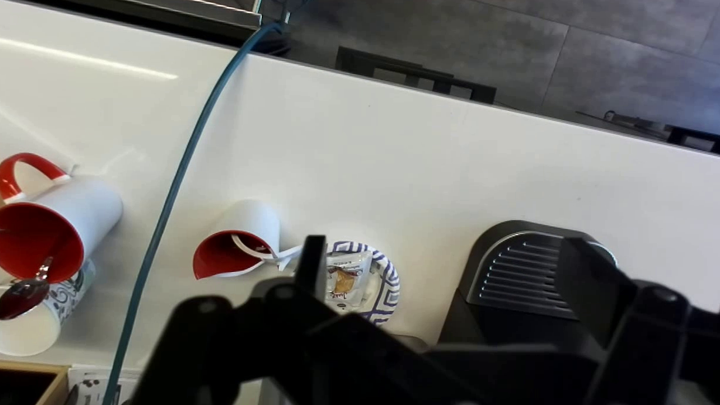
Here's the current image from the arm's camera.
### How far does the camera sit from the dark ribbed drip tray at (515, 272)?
22.4 inches

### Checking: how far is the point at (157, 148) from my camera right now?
20.3 inches

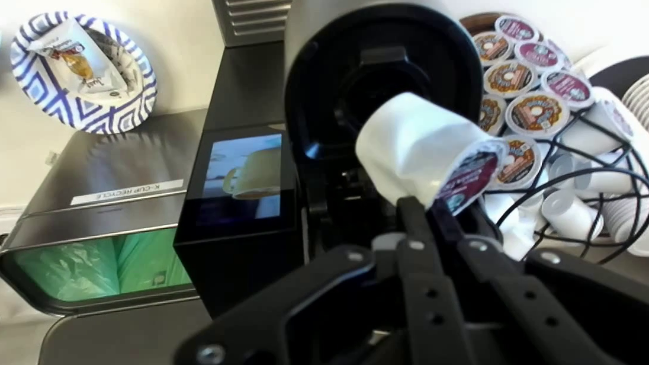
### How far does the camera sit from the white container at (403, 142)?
6.4 inches

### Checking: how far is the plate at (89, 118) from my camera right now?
22.2 inches

